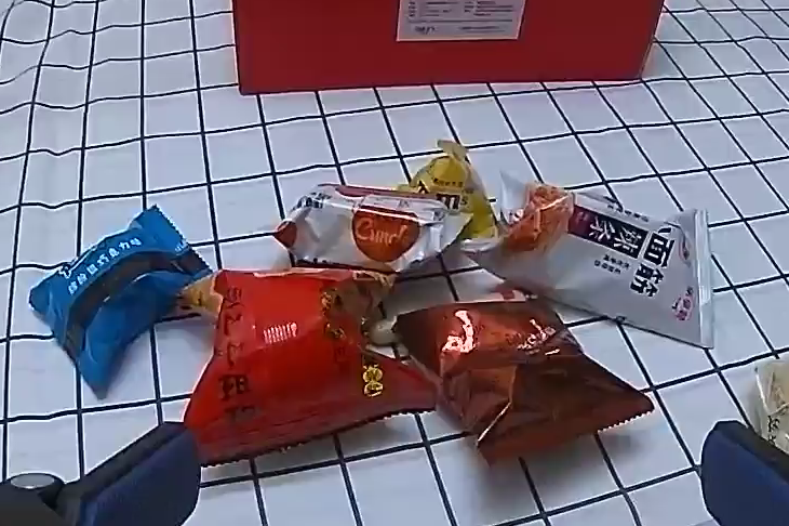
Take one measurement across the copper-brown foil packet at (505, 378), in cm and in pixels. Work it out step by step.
Physical size: about 5.9 cm
Endpoints: (456, 420), (566, 329)
Apparent size = sqrt((566 - 456)^2 + (420 - 329)^2) = 143 px
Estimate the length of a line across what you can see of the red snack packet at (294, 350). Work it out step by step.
Physical size: about 6.8 cm
Endpoints: (274, 271), (317, 435)
Apparent size = sqrt((317 - 274)^2 + (435 - 271)^2) = 170 px
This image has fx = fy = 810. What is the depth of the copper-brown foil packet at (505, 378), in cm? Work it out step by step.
Depth = focal length * physical size / apparent size = 810 * 5.9 / 143 = 33.4 cm
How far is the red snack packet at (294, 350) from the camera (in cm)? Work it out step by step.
Depth = focal length * physical size / apparent size = 810 * 6.8 / 170 = 32.4 cm
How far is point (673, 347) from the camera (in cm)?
39.5
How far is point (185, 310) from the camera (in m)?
0.381
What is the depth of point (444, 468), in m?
0.338
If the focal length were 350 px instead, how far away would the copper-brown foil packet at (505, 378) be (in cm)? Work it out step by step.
Depth = focal length * physical size / apparent size = 350 * 5.9 / 143 = 14.4 cm
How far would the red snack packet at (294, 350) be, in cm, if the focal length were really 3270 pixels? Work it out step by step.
Depth = focal length * physical size / apparent size = 3270 * 6.8 / 170 = 130.8 cm
